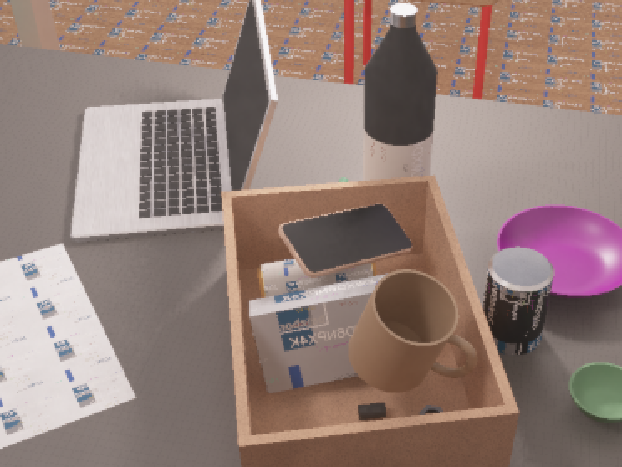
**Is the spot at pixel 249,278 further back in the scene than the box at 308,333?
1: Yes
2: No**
1

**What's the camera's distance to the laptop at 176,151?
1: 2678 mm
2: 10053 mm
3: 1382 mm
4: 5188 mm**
3

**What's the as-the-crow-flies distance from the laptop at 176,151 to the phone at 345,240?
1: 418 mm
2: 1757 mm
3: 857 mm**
1

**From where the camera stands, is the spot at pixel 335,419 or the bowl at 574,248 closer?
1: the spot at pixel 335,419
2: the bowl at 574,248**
1

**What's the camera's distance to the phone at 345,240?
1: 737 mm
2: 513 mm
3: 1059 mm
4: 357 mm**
3

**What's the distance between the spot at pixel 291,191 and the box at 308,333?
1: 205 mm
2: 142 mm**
1

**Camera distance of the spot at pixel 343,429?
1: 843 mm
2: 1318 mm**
1

